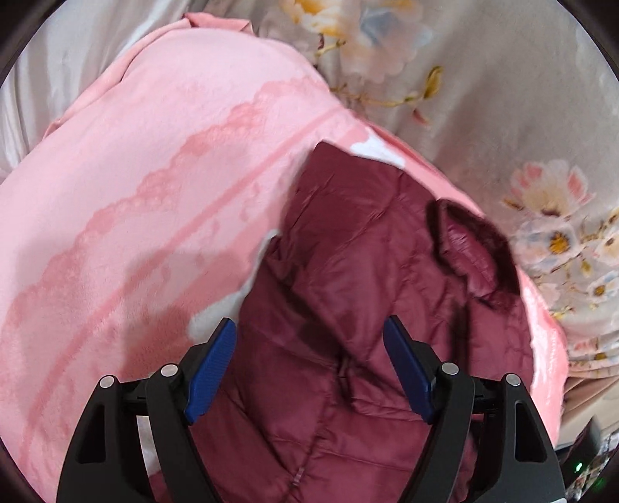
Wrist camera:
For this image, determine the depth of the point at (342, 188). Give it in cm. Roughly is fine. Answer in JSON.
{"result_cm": 25}
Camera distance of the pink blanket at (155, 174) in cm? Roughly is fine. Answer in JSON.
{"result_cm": 18}
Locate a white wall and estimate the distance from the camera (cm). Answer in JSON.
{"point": null, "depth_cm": null}
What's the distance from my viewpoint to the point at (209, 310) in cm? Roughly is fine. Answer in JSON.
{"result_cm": 16}
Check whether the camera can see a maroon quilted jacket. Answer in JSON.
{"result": true}
